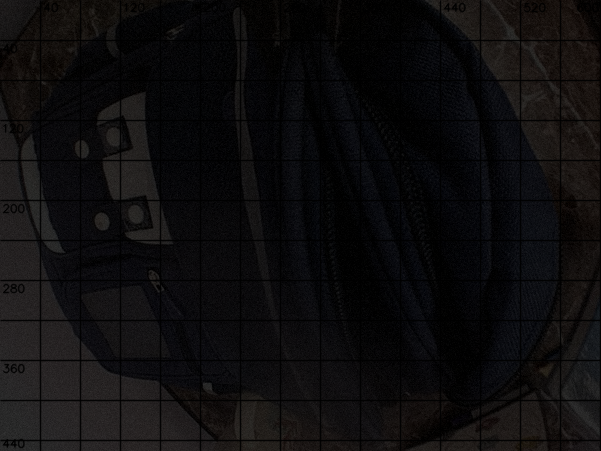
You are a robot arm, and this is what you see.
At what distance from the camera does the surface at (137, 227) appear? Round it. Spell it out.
eighteen centimetres
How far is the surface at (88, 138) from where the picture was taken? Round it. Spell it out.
eighteen centimetres
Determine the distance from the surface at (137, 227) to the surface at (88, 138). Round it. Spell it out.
seven centimetres
